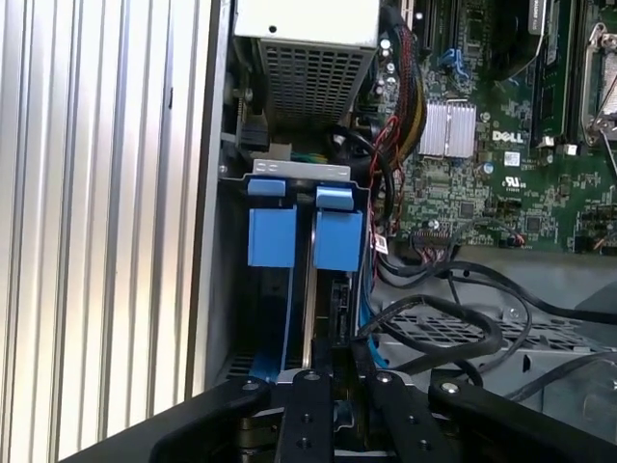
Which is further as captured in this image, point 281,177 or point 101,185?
point 101,185

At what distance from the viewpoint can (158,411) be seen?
1.050ft

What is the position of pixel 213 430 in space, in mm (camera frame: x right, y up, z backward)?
(-22, -46, -90)

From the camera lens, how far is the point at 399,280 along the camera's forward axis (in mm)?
326

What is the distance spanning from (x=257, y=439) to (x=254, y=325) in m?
0.215

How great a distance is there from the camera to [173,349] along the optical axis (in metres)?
0.322

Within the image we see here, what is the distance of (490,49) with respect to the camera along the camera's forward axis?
11.85 inches

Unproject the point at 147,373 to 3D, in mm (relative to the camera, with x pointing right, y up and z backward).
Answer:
(-135, -116, -320)

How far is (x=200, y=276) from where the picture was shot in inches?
6.37

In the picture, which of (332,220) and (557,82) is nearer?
(332,220)

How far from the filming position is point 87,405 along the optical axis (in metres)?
0.316

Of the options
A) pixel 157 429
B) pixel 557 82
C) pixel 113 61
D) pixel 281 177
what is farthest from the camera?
pixel 113 61

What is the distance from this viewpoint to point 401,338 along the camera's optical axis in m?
0.221

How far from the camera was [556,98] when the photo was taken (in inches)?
11.53

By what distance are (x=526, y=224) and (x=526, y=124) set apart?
83 millimetres

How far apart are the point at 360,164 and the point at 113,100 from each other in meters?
0.219

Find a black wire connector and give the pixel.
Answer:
(338, 311)

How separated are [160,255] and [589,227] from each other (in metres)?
0.365
